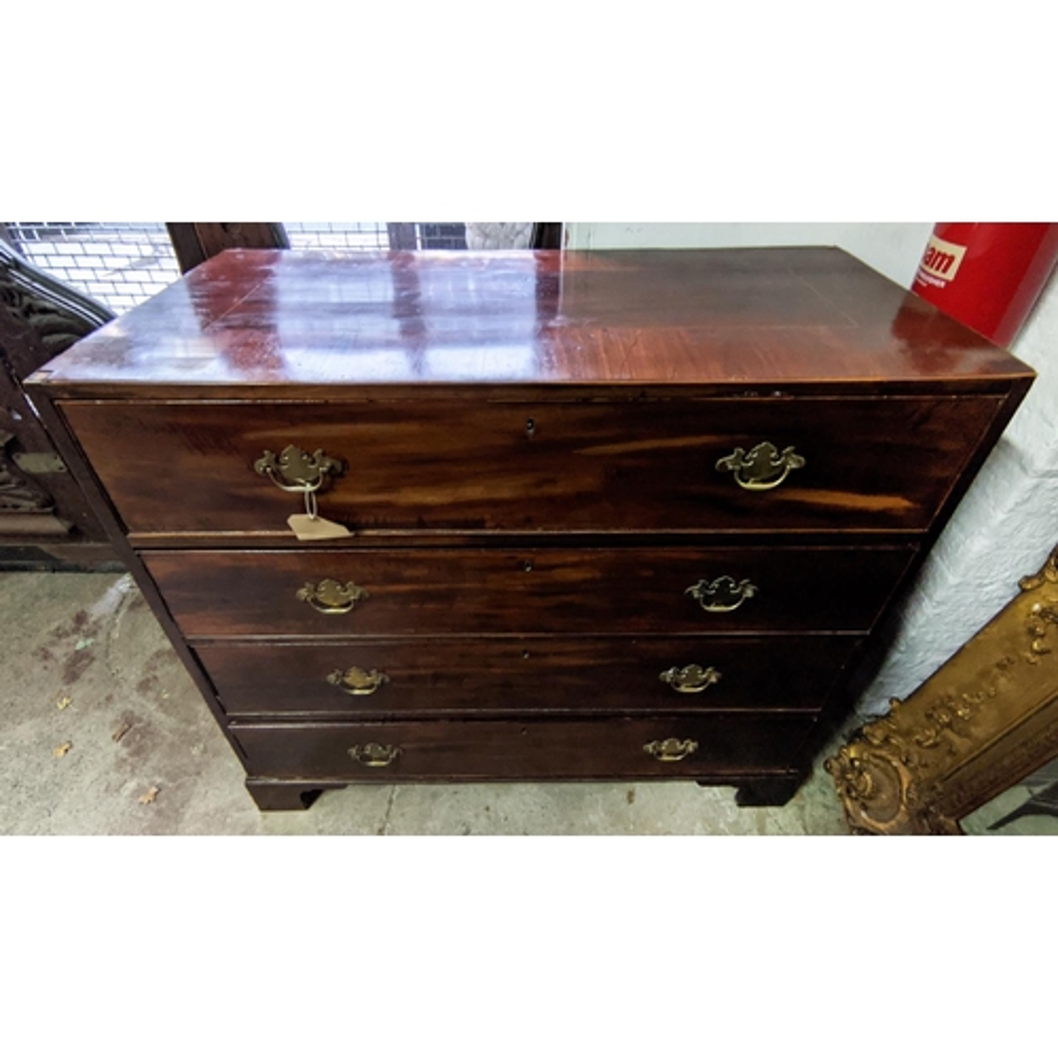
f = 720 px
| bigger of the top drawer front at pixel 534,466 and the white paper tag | The top drawer front |
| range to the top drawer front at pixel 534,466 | 76.2 cm |
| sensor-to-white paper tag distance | 79.2 cm |
